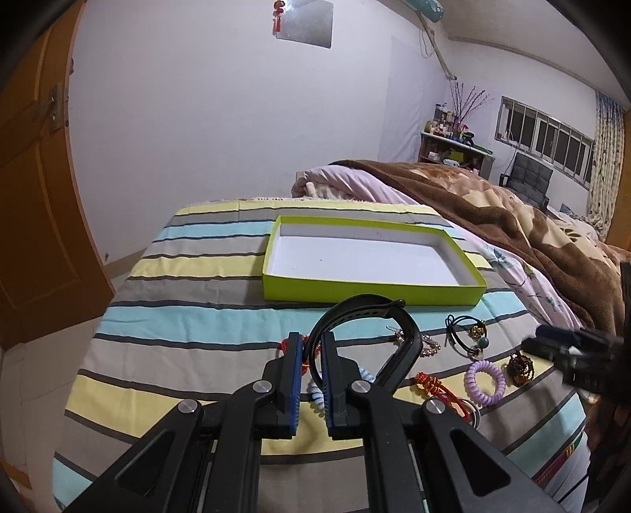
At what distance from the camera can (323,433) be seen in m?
0.15

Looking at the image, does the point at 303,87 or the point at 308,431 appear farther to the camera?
the point at 303,87

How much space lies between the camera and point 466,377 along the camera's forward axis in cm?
18.8

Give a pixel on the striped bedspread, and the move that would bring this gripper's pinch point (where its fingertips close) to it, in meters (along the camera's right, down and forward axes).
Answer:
(189, 284), offset (-0.151, -0.024, 0.140)

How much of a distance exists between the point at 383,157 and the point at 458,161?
2.974 feet

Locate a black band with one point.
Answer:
(365,312)

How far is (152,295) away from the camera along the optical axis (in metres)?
0.25

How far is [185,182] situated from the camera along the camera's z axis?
1076mm

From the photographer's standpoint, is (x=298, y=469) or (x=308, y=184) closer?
(x=298, y=469)

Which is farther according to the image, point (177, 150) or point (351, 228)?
point (177, 150)

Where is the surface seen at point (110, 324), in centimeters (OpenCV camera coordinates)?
(-23.5, 5.7, 20.4)

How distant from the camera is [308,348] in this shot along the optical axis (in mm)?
133

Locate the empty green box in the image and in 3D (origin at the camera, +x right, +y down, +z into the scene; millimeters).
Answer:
[370,263], at (81, -17, 332)

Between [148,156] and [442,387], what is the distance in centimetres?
133.7

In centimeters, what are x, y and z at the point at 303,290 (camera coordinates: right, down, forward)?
(-1.0, 1.5, 25.1)

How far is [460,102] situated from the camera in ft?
5.79

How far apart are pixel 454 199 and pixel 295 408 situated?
828 millimetres

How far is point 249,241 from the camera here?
359 millimetres

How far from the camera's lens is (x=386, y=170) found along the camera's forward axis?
761 millimetres

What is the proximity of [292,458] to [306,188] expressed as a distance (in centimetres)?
76.9
